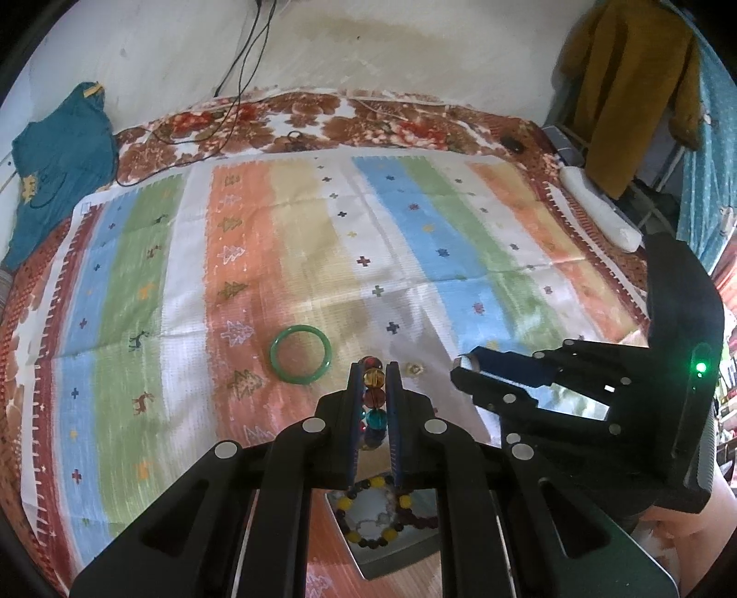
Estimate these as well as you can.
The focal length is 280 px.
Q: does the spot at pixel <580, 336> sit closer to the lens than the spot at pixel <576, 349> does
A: No
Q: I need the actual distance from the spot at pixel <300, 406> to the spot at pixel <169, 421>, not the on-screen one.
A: 15.4cm
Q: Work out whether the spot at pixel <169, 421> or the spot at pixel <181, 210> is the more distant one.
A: The spot at pixel <181, 210>
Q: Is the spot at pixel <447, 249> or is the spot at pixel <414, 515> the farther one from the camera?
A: The spot at pixel <447, 249>
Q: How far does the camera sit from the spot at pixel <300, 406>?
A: 28.2cm
